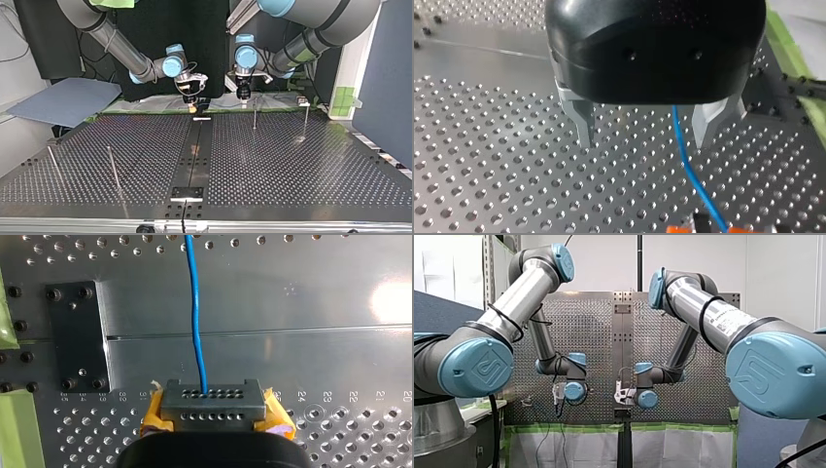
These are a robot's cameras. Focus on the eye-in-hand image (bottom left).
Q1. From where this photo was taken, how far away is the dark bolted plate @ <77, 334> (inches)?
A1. 10.3 in.

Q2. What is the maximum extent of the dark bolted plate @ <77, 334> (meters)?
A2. 0.099 m.

